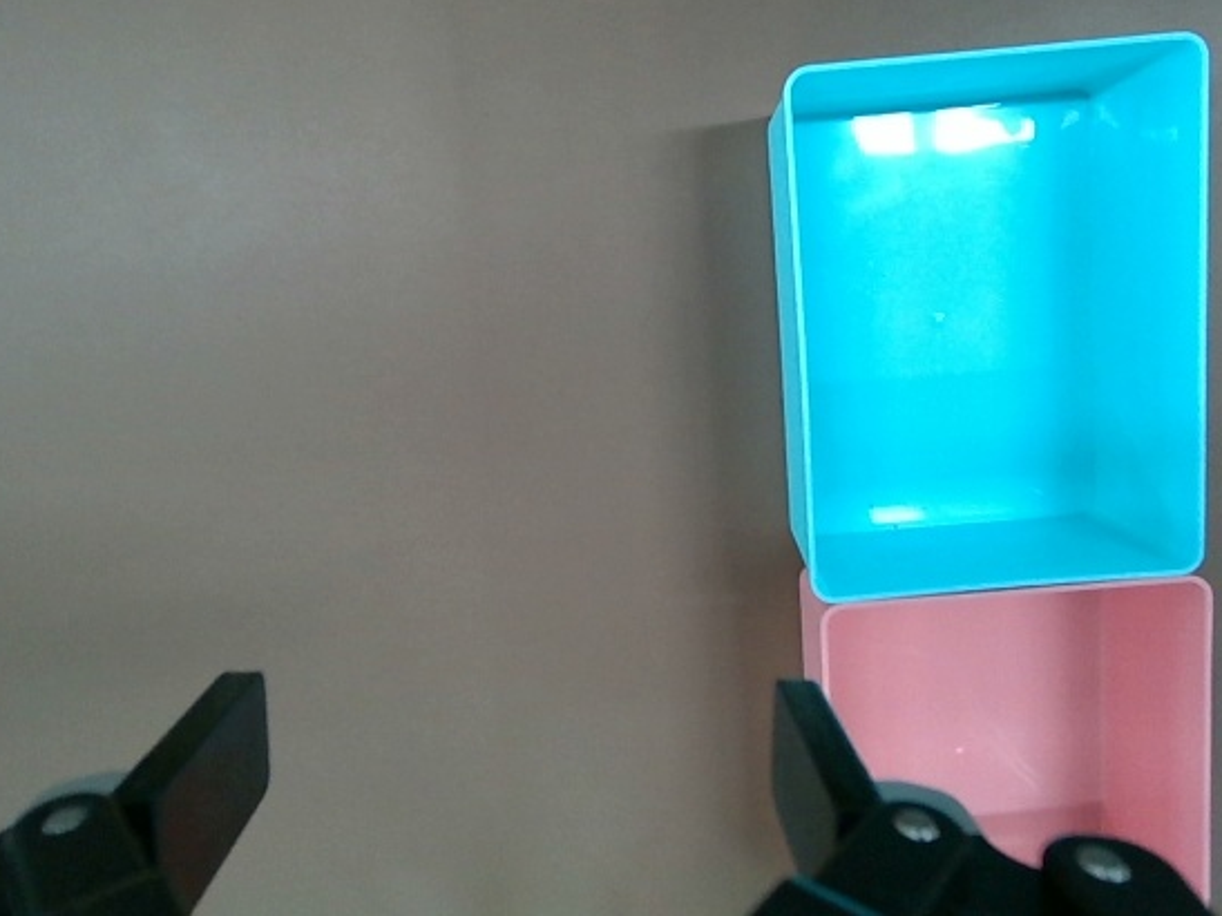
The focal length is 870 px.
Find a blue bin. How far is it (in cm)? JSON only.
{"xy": [993, 213], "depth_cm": 59.5}
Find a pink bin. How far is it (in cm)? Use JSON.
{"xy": [1048, 704], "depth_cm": 63.2}
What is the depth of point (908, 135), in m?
0.590
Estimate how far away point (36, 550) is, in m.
0.634
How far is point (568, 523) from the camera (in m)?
0.625
